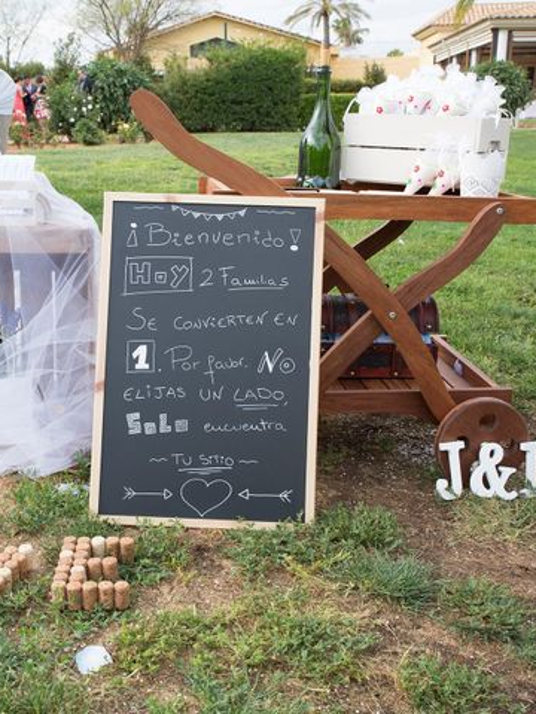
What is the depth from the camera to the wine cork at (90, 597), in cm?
237.9
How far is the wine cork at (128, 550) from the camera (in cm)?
259.8
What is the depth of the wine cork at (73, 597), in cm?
238.3
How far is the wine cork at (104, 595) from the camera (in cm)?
238.9
